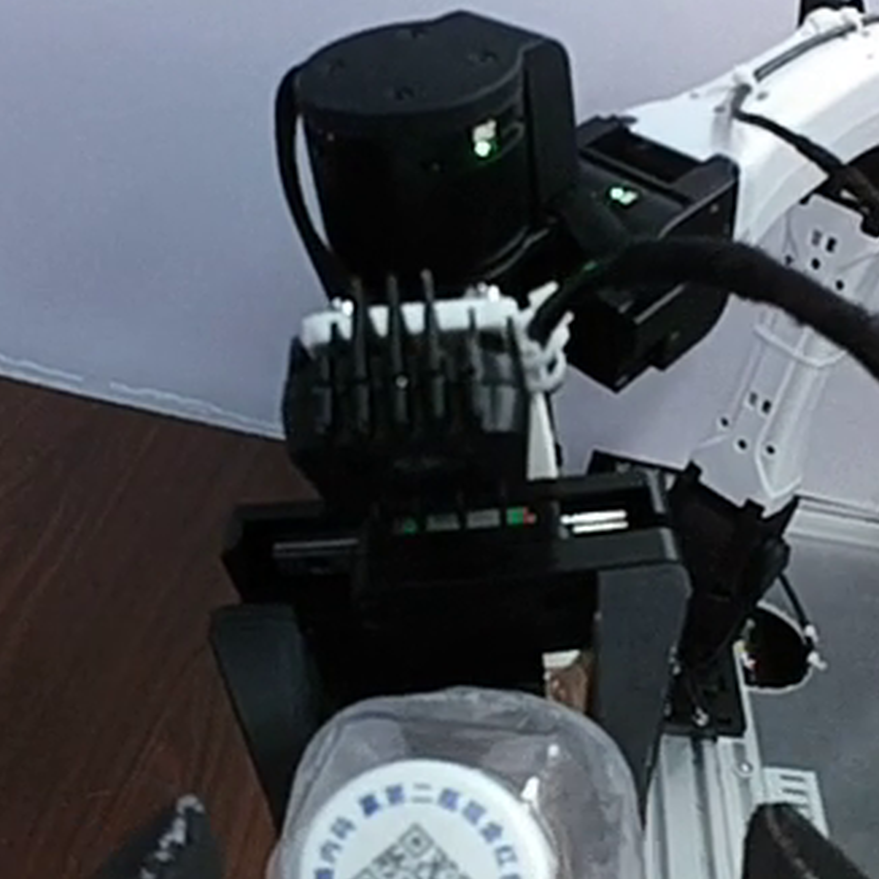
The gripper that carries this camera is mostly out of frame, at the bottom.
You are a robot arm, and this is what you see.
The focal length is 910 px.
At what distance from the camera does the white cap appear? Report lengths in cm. 9.0
